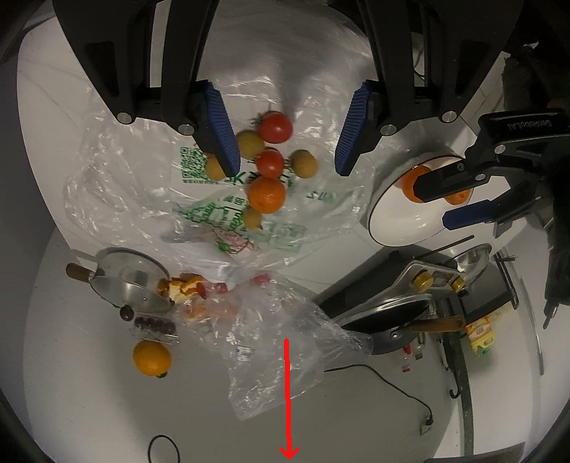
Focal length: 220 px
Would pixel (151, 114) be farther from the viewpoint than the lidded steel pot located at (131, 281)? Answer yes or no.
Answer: No
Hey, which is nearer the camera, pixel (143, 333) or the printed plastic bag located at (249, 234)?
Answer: The printed plastic bag located at (249, 234)
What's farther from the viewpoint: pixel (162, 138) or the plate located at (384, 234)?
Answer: The plate located at (384, 234)
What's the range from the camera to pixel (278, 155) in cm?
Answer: 19.6cm
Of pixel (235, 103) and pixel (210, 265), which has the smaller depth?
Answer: Pixel (235, 103)
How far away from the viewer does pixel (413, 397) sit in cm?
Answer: 62.0cm
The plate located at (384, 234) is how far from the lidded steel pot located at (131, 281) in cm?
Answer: 39.8cm
